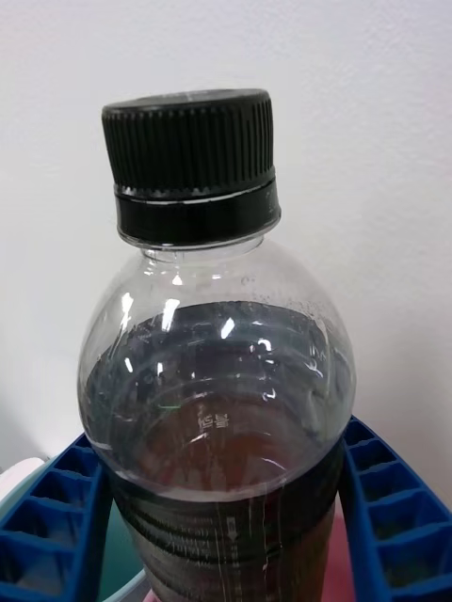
Comparing the surface at (335, 41) and the surface at (135, 52), the smaller distance from the camera belongs to the surface at (335, 41).
In camera coordinates, the surface at (93, 246) has a depth of 400 millimeters.
Straight-line distance, the surface at (50, 185) to the surface at (62, 185): 16 millimeters.
The depth of the surface at (62, 185) is 376 millimeters.
Of the two, the surface at (50, 185) and the surface at (350, 222), the one nearest the camera is the surface at (350, 222).
The distance from the camera to the surface at (306, 205) is 316 millimeters.
The Euclidean distance from the surface at (93, 246) to the surface at (335, 41) measures 289 millimeters.
